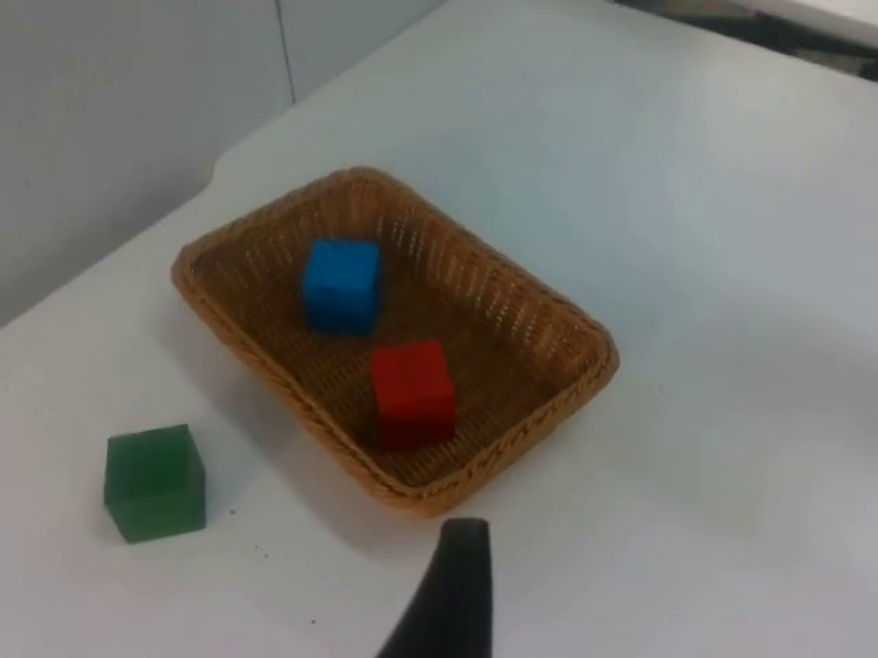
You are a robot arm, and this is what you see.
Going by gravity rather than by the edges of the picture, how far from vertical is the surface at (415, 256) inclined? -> 18°.
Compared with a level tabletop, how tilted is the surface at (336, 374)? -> 1°.
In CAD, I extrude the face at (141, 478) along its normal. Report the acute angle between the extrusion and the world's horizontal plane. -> 88°.
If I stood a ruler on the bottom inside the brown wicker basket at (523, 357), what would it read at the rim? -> 0.06 metres.
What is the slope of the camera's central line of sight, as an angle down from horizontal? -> 47°.
